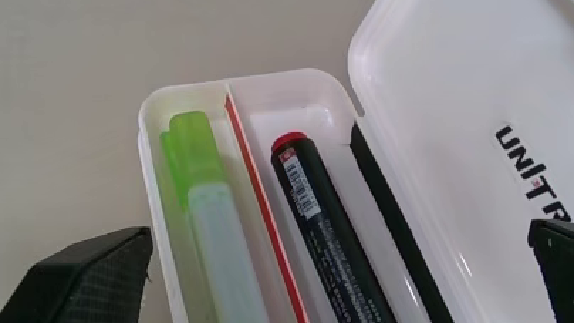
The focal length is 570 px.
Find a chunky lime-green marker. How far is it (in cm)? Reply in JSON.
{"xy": [188, 141], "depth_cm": 20.1}
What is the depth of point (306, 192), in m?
0.20
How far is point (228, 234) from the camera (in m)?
0.18
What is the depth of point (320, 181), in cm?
20.5
